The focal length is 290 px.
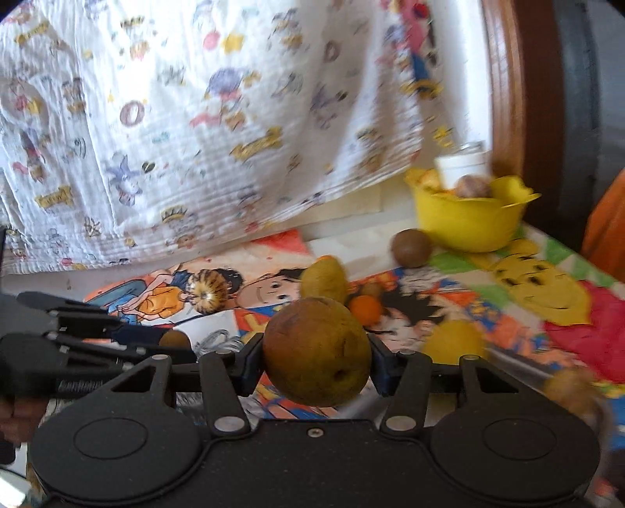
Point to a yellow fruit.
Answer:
(455, 342)

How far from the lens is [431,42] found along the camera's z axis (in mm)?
389

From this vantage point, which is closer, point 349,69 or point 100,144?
point 100,144

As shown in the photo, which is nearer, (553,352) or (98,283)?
(553,352)

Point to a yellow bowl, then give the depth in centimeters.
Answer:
[469,219], 34.6 centimeters

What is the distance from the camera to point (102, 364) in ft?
0.409

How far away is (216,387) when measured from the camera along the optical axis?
0.071 metres

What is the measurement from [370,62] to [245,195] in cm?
28.0

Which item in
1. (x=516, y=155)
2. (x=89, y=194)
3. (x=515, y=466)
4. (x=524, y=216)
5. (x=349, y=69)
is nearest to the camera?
(x=515, y=466)

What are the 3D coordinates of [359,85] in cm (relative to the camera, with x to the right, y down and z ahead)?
(6.6, -27.8, 37.7)

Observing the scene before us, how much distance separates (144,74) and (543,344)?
0.540 m

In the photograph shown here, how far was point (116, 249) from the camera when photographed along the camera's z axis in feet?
1.117

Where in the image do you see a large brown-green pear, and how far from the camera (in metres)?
(317, 354), 0.103 metres

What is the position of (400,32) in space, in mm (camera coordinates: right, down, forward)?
(138, -382, 343)

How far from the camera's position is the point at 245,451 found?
48mm

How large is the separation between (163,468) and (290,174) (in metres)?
0.402

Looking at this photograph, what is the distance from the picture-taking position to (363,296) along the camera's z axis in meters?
0.297

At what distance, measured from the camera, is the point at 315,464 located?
0.045 meters

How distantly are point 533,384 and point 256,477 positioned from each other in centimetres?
25.1

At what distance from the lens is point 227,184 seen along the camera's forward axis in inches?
14.09
